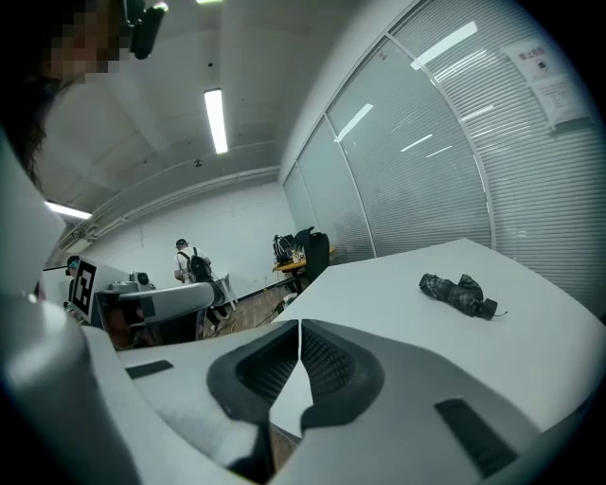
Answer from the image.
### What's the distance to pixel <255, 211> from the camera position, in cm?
310.9cm.

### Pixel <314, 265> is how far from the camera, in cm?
It's about 133.6cm away.

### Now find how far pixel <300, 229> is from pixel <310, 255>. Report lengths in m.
My estimate is 1.762m.

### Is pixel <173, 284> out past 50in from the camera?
Yes

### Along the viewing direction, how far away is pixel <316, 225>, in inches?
Looks like 95.5in.

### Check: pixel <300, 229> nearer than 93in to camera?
No

